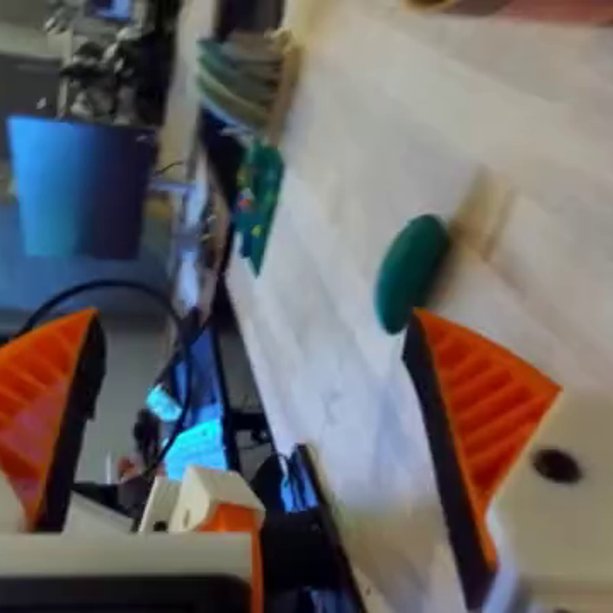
For a 2 centimeters opening, is the vegetable at (411, 271) narrow enough? True or false?
False.
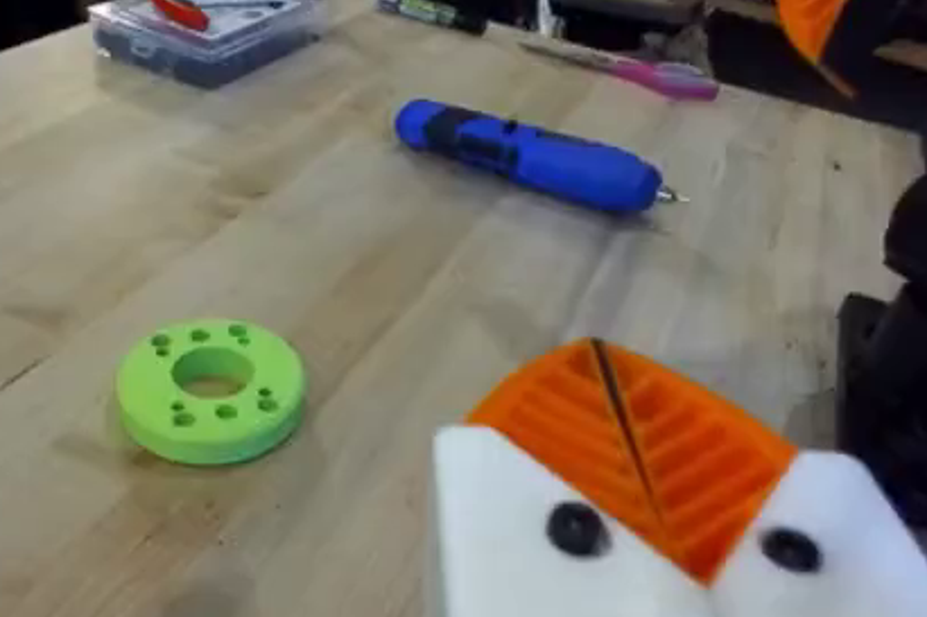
For a 6.3 centimeters opening, is the screwdriver at (530, 154) narrow enough? True or false?
True.
